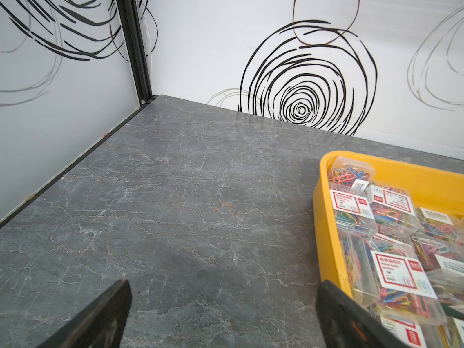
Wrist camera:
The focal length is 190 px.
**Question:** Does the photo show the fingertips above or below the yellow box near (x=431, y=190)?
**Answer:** below

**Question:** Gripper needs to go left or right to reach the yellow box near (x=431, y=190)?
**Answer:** right

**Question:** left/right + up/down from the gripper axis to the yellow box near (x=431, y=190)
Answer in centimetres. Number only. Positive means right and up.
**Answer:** 31.4, -6.3

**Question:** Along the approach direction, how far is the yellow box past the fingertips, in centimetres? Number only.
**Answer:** 19.0

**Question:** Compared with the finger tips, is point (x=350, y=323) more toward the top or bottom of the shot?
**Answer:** bottom

